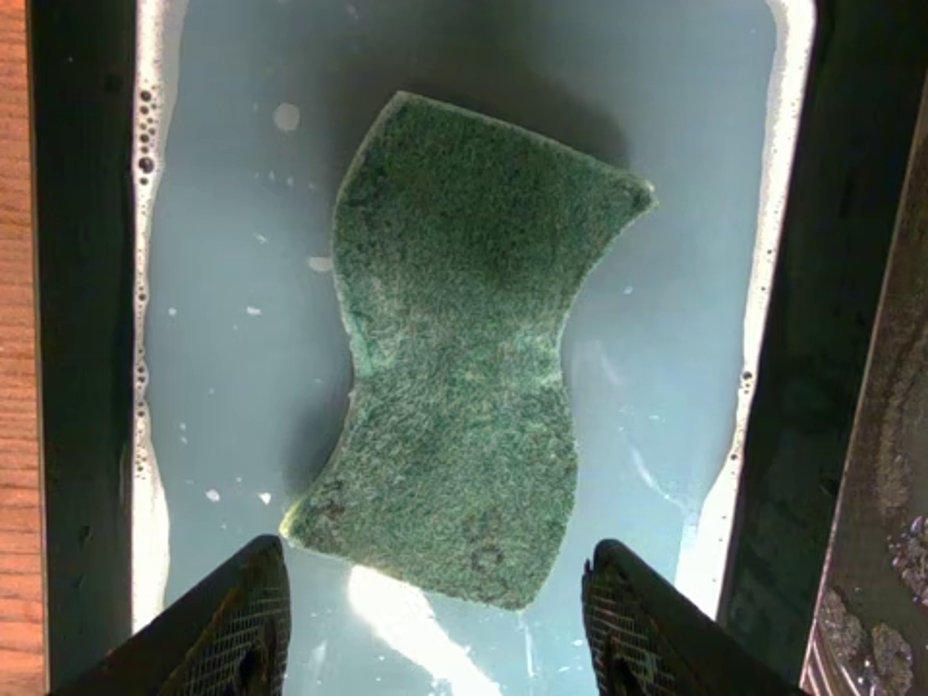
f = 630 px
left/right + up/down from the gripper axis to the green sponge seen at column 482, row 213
right: 1.1 cm / up: 3.7 cm
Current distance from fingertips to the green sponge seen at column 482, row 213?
around 8.1 cm
